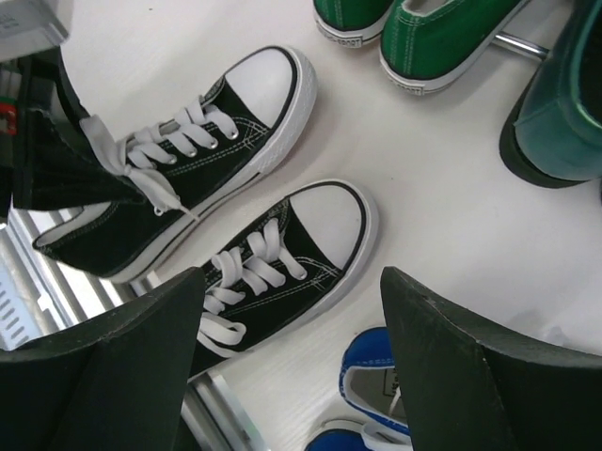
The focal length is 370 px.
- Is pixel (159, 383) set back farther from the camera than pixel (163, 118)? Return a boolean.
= False
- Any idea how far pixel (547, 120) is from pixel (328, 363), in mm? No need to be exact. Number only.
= 227
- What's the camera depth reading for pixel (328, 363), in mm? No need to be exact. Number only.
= 296
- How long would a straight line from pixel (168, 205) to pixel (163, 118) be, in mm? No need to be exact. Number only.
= 138
